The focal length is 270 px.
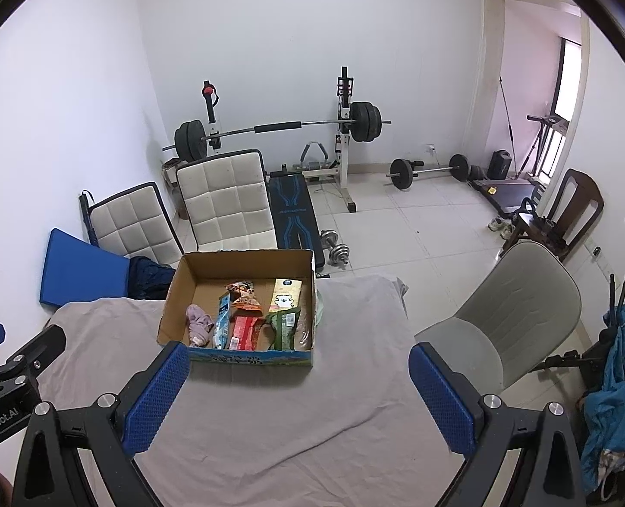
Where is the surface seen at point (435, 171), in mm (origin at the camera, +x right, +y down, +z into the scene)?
(1311, -883, 2534)

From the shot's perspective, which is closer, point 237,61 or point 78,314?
point 78,314

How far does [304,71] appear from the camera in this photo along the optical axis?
1.756 meters

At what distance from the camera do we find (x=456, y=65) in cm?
174.9

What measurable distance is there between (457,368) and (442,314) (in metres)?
0.711

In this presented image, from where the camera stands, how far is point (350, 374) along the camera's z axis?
54.3 cm

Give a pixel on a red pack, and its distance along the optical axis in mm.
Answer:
[243,333], 588 mm

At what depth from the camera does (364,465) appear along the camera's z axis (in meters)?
0.399

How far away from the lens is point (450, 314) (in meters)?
1.449

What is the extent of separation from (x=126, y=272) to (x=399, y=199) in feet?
7.050

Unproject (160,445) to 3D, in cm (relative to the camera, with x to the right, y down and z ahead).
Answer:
(-32.6, 41.5, 39.5)

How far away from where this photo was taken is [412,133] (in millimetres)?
2299

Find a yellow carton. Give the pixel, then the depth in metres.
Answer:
(286, 295), 0.625 metres

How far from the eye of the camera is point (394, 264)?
1733mm

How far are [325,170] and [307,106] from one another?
0.607m

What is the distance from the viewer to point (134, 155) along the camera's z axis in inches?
54.81

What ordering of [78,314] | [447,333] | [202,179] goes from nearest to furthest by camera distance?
[78,314], [447,333], [202,179]

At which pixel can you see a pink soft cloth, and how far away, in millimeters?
(199, 325), 578 millimeters

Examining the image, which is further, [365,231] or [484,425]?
[365,231]

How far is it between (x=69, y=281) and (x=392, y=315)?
1.132 m

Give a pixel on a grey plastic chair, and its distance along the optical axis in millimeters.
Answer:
(512, 303), 755 millimeters
